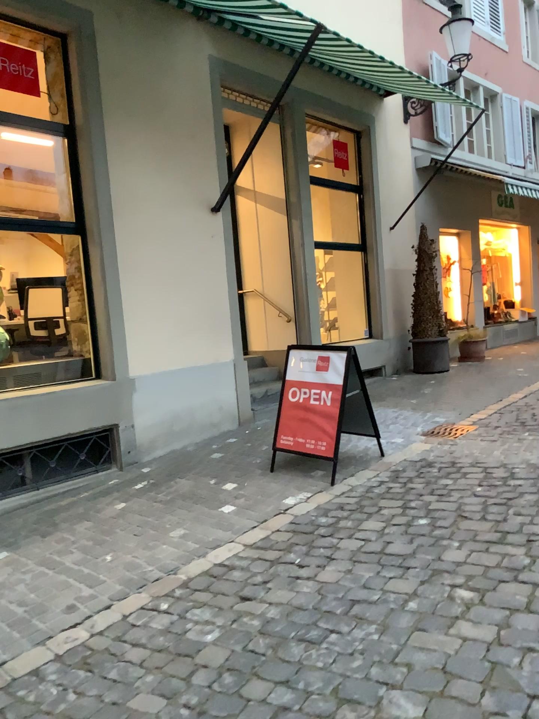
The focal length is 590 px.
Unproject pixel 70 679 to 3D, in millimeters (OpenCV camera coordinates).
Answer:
(-807, 1336, 2422)

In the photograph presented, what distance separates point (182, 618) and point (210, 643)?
30 cm

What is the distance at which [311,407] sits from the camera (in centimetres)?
469

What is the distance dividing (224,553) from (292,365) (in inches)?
71.6

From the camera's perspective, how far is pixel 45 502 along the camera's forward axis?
4.49m

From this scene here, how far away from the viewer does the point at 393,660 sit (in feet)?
7.22

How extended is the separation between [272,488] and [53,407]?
1.90m

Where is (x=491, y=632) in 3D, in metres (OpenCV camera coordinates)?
(0.85, 1.07, 2.28)

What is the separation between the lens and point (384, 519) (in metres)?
3.60

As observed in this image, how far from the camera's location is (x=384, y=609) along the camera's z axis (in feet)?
8.43

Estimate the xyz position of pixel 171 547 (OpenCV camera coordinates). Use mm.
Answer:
(-586, 1184, 3590)

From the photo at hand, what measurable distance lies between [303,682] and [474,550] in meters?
1.25

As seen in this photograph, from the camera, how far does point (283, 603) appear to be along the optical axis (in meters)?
2.75

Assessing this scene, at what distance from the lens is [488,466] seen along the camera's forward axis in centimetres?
430

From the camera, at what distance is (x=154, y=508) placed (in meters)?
4.23

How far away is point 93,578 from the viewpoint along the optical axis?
329 cm
